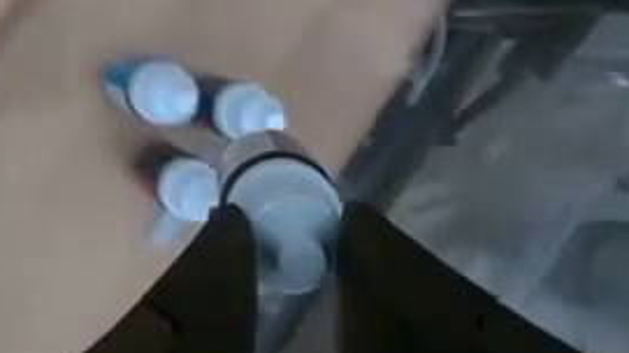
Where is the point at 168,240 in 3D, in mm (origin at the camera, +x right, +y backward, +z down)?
(-52, -263, 22)

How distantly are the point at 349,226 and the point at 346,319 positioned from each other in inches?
0.88

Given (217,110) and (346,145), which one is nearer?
(217,110)

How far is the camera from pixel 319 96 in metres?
0.28

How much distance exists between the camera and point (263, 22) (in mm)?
263

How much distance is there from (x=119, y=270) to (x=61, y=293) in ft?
0.07

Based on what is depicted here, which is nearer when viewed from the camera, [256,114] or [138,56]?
[256,114]

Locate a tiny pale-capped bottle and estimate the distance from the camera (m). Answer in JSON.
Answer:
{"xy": [189, 189], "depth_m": 0.220}

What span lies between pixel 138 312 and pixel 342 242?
31 millimetres

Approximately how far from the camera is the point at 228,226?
96 millimetres

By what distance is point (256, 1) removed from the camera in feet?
0.85

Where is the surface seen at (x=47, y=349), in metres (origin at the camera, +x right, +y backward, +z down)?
(-0.091, -0.250, 0.059)

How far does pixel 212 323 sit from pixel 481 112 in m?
0.26

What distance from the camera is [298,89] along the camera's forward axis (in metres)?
0.28

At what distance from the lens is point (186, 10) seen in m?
0.25

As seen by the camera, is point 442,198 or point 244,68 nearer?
point 244,68

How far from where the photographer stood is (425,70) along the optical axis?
305 mm

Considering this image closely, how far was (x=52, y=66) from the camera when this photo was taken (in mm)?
227
